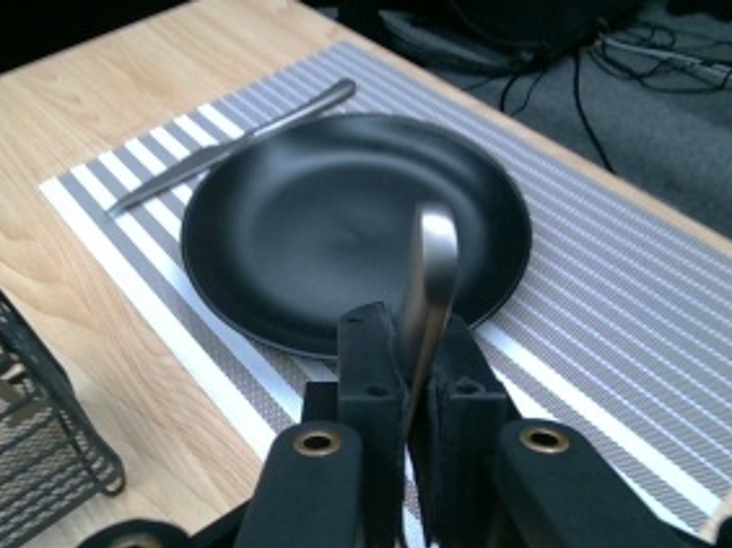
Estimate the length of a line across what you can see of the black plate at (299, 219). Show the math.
Physical span: about 20.7 cm
Edge pixels: (188, 269), (517, 193)
Apparent span = sqrt((517 - 188)^2 + (269 - 193)^2) = 338 px
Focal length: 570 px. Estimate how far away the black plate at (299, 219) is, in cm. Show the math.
Distance from the camera = focal length * physical span / apparent span = 570 * 20.7 / 338 = 34.9 cm
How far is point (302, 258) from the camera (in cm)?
35.3
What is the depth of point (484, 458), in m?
0.078
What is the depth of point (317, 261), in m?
0.352
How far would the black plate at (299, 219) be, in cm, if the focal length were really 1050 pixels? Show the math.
Distance from the camera = focal length * physical span / apparent span = 1050 * 20.7 / 338 = 64.3 cm
